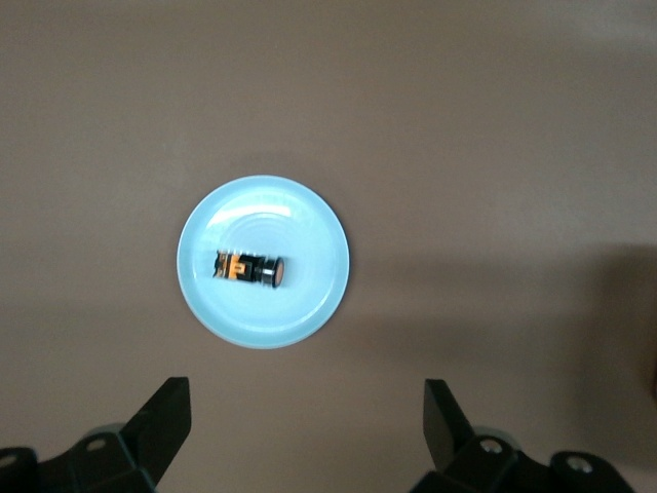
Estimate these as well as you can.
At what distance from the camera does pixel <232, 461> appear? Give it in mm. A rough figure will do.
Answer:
462 mm, roughly.
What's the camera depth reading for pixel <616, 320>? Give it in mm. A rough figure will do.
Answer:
The camera is 452 mm from pixel <616, 320>.
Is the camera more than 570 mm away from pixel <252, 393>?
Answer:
no
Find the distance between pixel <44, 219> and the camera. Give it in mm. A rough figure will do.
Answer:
It's roughly 452 mm from the lens.
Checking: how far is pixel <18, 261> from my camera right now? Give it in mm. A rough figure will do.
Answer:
About 454 mm.
